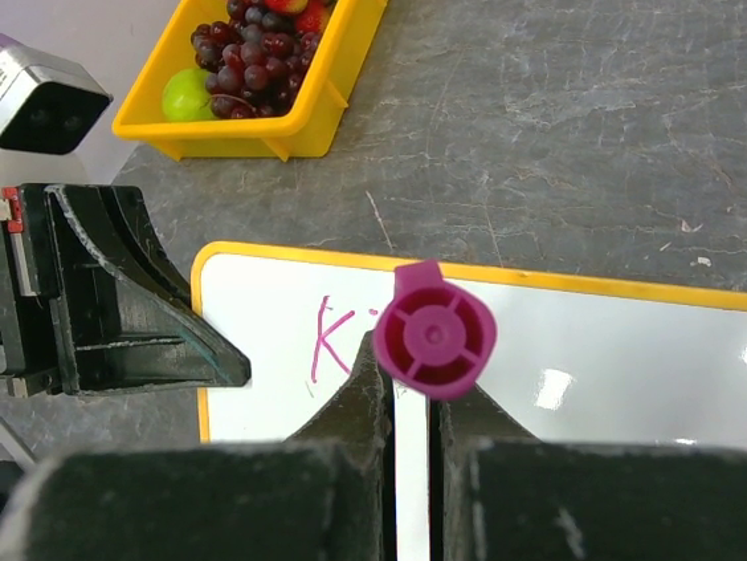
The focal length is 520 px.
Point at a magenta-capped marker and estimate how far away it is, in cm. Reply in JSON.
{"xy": [437, 330], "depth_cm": 7.9}
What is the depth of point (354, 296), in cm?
21.5
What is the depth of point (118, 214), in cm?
25.3
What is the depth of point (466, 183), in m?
0.40
